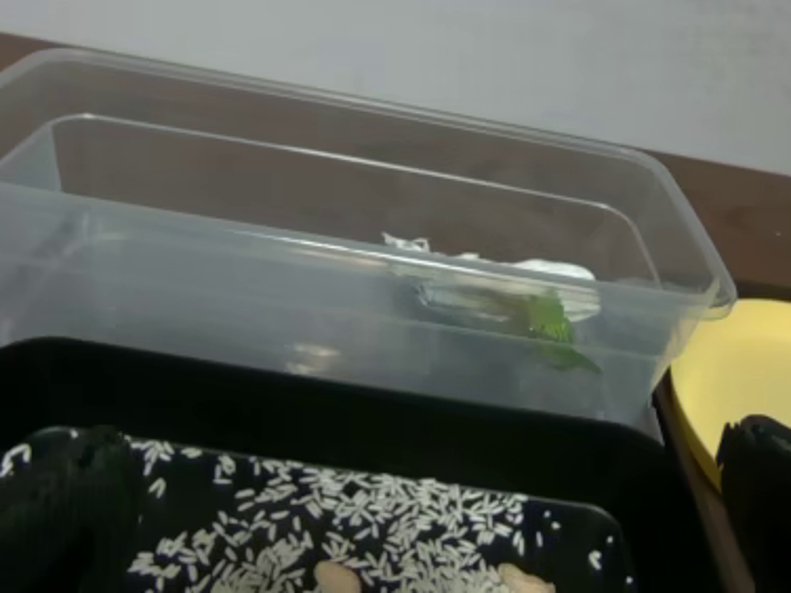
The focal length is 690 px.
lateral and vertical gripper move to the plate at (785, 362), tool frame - Right: 204 mm; down: 171 mm.
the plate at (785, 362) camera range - 384 mm.
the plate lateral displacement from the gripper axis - Right: 204 mm.
